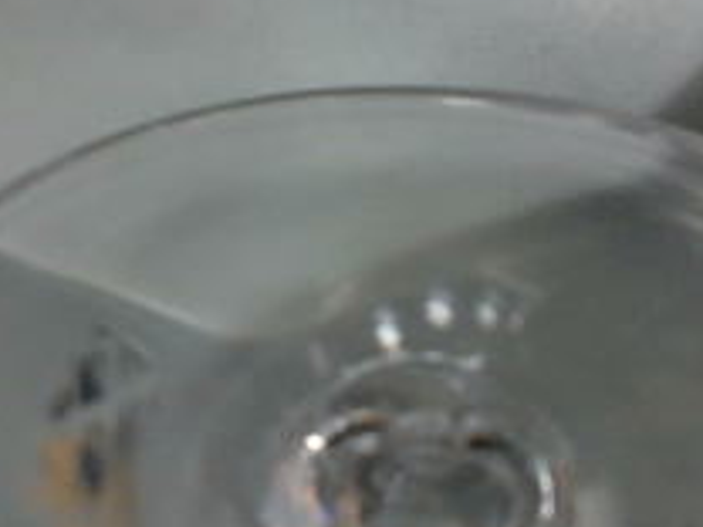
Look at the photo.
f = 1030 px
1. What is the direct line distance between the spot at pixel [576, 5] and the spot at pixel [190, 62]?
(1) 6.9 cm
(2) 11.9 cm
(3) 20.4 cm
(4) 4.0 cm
(2) 11.9 cm
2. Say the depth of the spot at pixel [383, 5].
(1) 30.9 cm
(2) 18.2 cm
(1) 30.9 cm
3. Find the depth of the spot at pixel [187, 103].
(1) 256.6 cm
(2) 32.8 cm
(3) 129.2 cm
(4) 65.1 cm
(2) 32.8 cm
